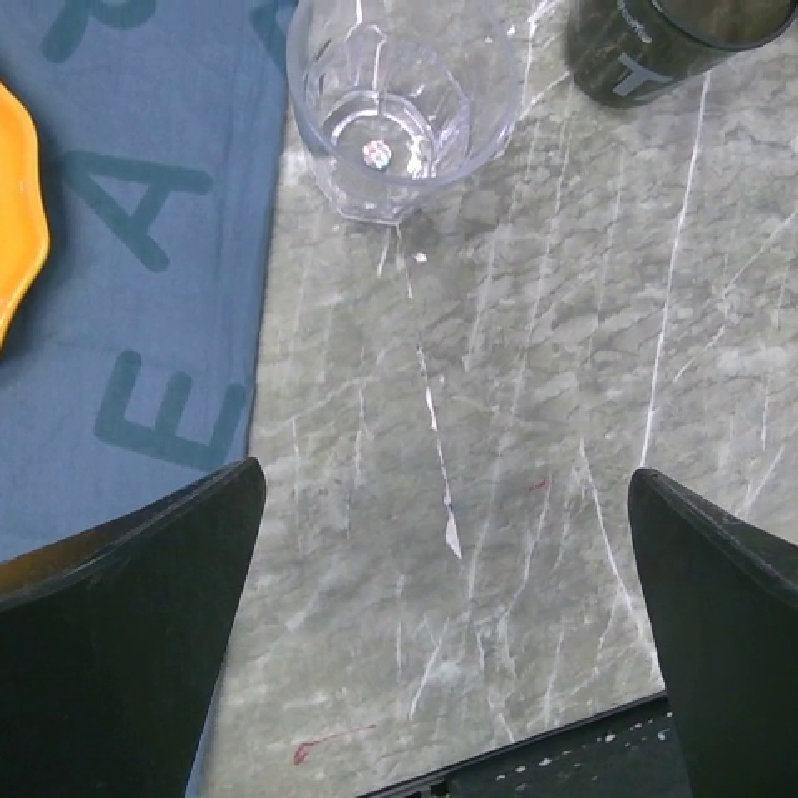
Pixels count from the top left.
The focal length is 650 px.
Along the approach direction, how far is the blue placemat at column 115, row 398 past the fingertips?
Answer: 9.9 cm
